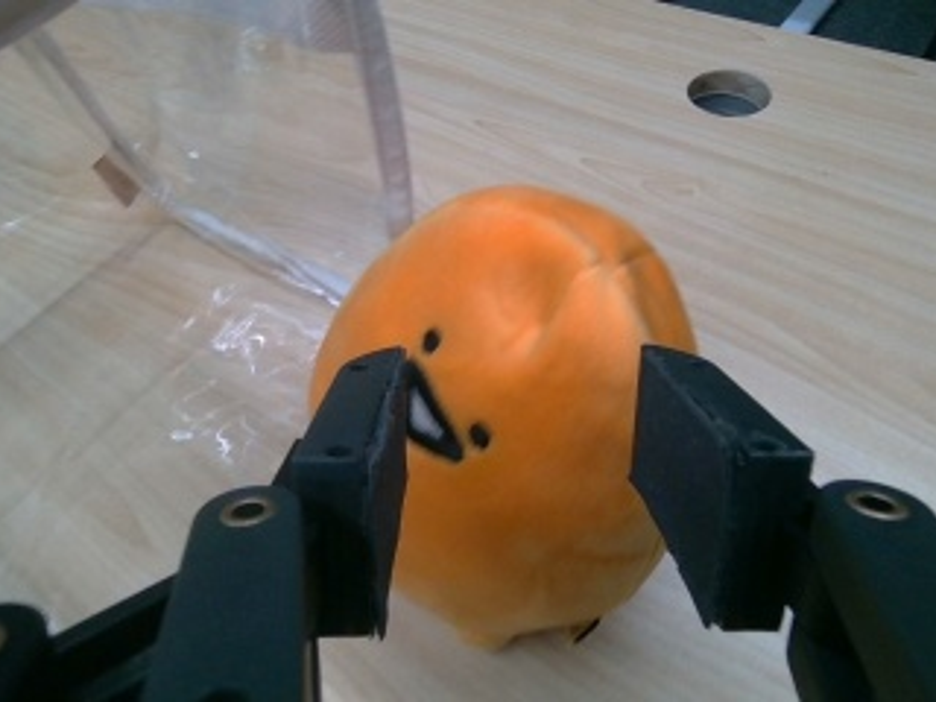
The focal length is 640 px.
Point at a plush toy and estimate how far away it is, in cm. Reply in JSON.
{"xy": [522, 293], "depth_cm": 14.4}
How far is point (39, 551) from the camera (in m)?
0.259
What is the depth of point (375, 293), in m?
0.169
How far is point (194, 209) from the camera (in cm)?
37.3
